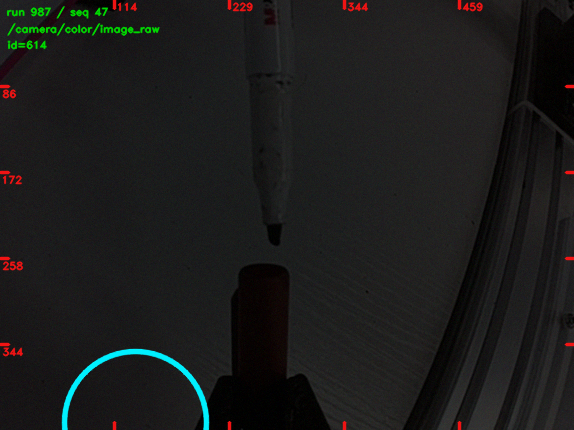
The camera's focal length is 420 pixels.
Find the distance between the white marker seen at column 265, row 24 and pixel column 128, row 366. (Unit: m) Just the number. 0.153
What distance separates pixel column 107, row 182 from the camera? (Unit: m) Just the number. 0.193
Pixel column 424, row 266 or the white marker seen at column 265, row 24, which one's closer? white marker seen at column 265, row 24
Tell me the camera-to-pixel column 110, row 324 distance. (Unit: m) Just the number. 0.170
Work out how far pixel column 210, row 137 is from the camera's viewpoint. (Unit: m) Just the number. 0.220
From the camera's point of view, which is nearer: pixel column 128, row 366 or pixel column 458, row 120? pixel column 128, row 366
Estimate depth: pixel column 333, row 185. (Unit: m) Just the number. 0.232
